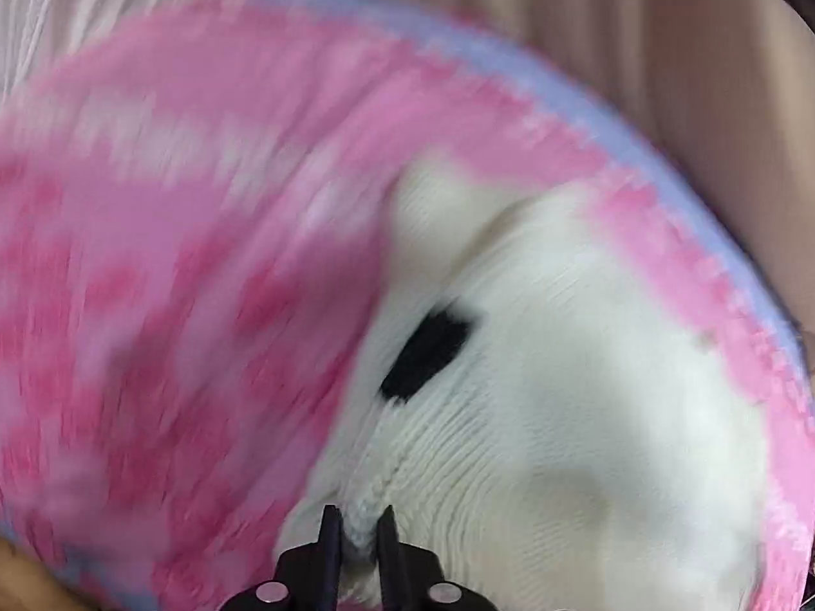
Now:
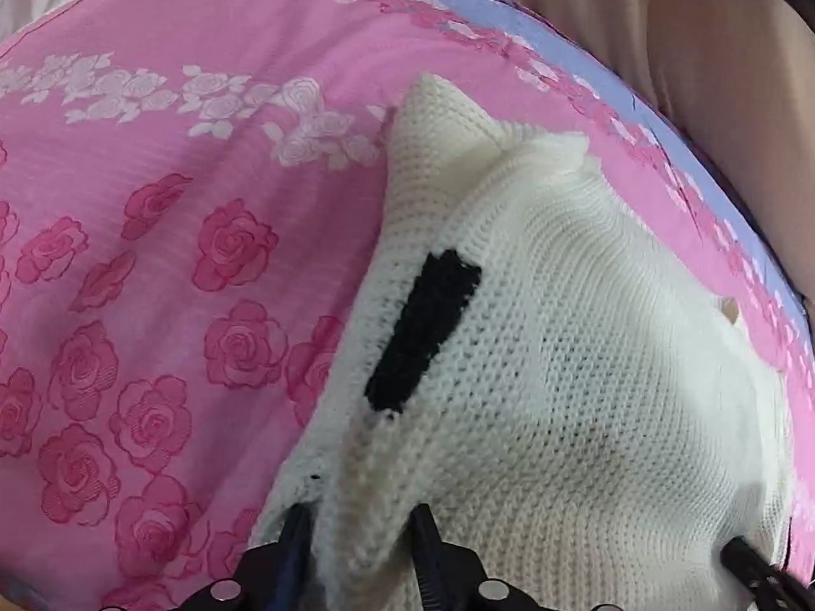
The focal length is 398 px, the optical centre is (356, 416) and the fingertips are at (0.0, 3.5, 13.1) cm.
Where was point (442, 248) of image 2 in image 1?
[435, 310]
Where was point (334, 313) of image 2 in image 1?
[348, 352]
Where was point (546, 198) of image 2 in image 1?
[532, 259]
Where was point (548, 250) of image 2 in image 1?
[531, 305]
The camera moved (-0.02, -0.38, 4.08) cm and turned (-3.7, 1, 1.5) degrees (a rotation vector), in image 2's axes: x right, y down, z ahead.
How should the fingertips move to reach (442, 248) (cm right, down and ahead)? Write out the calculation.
Match in image 1: (435, 310)
Lens distortion: too large to triangulate
Estimated depth: about 11.3 cm
Right of the camera: about 2.7 cm
Down from the camera: about -5.2 cm
From the fingertips = (right, down, depth) - fingertips = (2.7, -5.2, 11.3) - (0.0, 3.5, 13.1) = (2.7, -8.7, -1.8) cm
Between the fingers? no
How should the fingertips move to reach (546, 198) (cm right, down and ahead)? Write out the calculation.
Match in image 1: (532, 259)
Lens distortion: too large to triangulate
Estimated depth: about 14.7 cm
Right of the camera: about 8.7 cm
Down from the camera: about -10.0 cm
From the fingertips = (right, down, depth) - fingertips = (8.7, -10.0, 14.7) - (0.0, 3.5, 13.1) = (8.7, -13.5, 1.6) cm
Between the fingers? no
